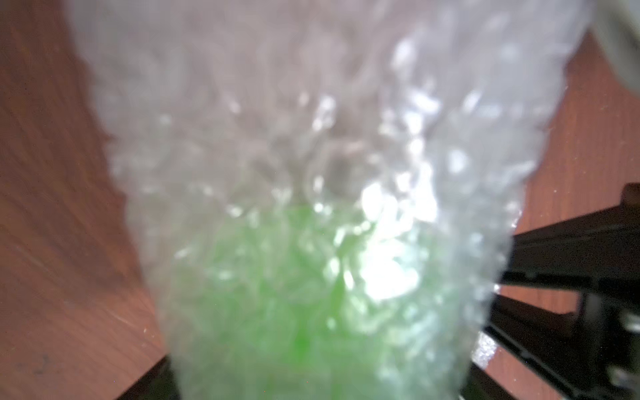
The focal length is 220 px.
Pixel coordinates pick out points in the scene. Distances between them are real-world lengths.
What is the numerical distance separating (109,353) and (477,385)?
163 mm

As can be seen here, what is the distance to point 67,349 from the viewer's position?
0.359 ft

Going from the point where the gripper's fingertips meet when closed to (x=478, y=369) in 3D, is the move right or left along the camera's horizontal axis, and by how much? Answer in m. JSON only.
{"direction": "right", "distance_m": 0.049}

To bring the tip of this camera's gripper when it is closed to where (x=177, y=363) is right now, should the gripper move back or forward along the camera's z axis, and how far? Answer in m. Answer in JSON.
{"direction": "back", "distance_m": 0.022}

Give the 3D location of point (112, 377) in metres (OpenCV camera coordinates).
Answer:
(-0.109, 0.087, 0.119)

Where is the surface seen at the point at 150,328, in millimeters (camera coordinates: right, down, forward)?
(-86, 60, 116)

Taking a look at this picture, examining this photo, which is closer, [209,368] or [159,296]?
[209,368]

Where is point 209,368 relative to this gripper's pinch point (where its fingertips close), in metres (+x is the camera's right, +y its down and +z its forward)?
(-0.039, 0.006, -0.013)

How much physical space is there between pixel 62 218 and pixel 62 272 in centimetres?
2.4

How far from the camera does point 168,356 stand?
75 mm

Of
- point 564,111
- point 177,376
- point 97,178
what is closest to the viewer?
point 177,376

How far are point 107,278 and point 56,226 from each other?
2.9cm

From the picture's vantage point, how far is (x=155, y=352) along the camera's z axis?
0.120m

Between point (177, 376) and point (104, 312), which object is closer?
point (177, 376)

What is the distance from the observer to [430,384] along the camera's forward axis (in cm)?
8.2

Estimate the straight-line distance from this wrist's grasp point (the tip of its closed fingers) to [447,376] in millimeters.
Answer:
49

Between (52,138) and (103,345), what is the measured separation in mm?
95

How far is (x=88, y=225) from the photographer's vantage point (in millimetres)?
97

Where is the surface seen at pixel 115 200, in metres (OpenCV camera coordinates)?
(-0.087, -0.001, 0.097)

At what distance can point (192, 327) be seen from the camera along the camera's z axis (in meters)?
0.109

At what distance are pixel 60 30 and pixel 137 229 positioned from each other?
7.3cm

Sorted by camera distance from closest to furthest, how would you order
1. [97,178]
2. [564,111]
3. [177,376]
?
[177,376] → [97,178] → [564,111]

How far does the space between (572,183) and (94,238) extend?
0.290m

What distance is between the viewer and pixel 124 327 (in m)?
0.113

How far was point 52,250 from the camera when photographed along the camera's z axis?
97 millimetres

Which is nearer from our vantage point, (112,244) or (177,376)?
(177,376)

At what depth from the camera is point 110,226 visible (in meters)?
0.099
